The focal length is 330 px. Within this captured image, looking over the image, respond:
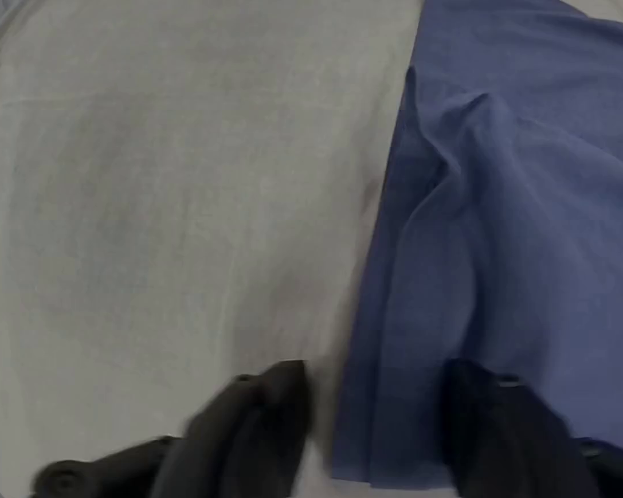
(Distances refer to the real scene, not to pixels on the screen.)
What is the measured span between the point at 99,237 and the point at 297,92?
0.143 metres

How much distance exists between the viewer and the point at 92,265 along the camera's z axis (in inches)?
6.41

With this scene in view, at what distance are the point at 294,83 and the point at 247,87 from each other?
3.0cm

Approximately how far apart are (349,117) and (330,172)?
0.035 metres

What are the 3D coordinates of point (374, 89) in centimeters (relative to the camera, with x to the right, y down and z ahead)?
(3.4, -9.1, 16.8)

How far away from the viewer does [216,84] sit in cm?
19.0

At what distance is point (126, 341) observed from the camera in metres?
0.147

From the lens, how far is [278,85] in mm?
179

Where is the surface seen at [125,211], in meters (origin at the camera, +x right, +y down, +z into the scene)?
(-0.107, -0.019, 0.169)

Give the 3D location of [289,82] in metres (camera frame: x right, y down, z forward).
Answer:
(-0.016, -0.098, 0.178)

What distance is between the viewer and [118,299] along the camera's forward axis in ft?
0.506

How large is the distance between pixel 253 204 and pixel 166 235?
0.162 feet

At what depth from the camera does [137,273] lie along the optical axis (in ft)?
0.513

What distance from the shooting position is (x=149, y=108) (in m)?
0.196

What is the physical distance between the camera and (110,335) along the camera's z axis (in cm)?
14.9

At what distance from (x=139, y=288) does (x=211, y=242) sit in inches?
1.82

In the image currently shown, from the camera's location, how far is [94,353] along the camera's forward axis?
0.147 metres

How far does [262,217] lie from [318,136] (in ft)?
0.167
